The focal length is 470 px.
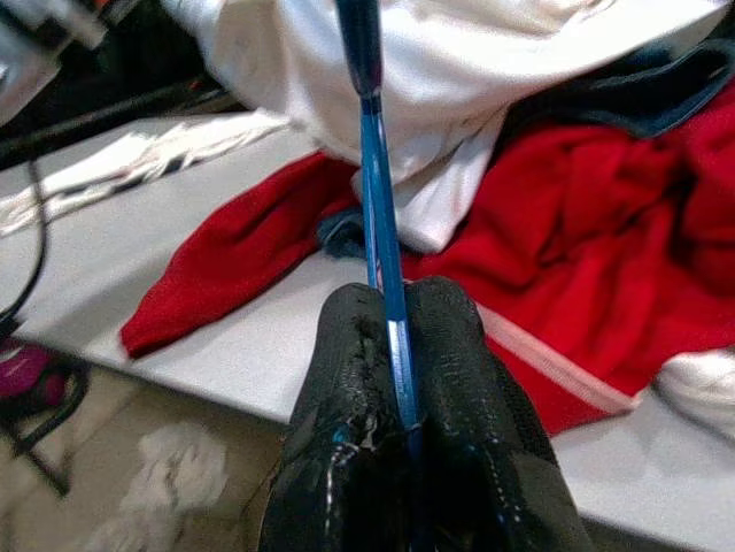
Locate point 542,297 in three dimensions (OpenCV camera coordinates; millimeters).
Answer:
(101, 15, 269)

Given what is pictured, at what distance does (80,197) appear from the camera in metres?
0.681

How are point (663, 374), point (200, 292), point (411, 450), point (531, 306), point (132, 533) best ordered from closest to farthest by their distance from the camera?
point (411, 450), point (663, 374), point (531, 306), point (200, 292), point (132, 533)

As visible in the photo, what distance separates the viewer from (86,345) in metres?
0.364

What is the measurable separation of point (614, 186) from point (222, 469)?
40.88 inches

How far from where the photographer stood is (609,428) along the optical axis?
0.701 ft

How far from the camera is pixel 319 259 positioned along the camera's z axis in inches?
15.21

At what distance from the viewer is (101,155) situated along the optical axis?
768mm

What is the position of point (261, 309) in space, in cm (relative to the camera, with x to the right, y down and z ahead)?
(-8.1, 2.9, 35.2)

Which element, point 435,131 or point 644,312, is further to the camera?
point 435,131

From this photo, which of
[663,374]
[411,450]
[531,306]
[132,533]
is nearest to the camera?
[411,450]

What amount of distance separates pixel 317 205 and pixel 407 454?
33.9 cm

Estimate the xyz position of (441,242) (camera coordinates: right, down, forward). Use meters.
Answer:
(0.049, -0.020, 0.313)

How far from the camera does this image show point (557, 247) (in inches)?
10.91

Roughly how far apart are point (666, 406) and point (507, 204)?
141 mm

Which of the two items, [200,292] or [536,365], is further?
[200,292]

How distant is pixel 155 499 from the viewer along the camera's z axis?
1.002 metres

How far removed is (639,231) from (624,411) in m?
0.110

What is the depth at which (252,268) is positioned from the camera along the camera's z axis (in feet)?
1.195

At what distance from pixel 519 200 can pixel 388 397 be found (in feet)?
0.836

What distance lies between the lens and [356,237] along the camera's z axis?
0.368 m

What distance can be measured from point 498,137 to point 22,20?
287 millimetres
